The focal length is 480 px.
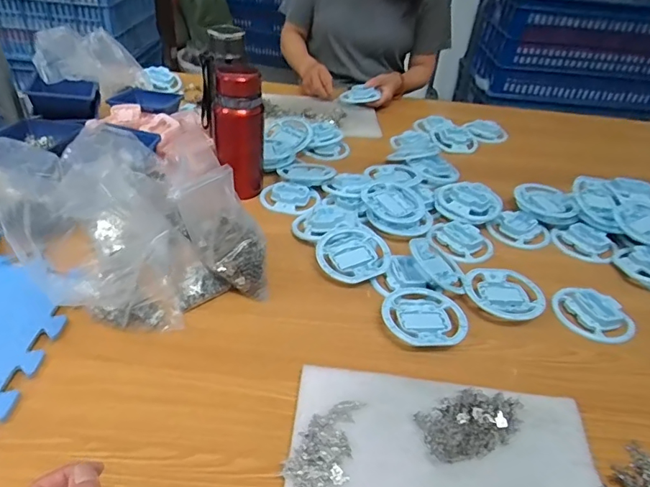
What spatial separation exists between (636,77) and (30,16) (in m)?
2.66

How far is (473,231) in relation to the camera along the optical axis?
78.8cm

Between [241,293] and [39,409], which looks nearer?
[39,409]

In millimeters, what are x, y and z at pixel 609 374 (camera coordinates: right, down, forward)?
(343, 162, 593)

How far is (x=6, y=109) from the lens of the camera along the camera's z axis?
0.88 metres

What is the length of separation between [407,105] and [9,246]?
1.04 meters

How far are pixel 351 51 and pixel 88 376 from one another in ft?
3.79

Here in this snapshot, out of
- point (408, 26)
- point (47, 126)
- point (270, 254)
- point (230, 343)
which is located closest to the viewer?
point (230, 343)

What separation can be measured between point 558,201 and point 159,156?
0.68 meters

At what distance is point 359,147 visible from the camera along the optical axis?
3.868 feet

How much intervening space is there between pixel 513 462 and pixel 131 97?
1.03m

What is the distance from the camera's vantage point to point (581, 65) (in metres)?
2.04

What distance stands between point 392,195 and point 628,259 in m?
0.37

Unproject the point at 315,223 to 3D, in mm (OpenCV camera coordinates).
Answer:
(-17, -29, 753)

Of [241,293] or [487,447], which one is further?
[241,293]

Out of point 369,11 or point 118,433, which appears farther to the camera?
point 369,11

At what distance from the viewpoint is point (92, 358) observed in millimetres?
525

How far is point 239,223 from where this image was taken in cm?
63.3

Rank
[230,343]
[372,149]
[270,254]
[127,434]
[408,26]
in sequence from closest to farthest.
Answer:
[127,434] → [230,343] → [270,254] → [372,149] → [408,26]

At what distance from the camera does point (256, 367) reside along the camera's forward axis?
540 mm

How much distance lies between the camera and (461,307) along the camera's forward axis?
0.64 metres

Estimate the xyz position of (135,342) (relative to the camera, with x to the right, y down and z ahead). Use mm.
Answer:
(-227, 120, 549)

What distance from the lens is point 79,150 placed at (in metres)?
0.78
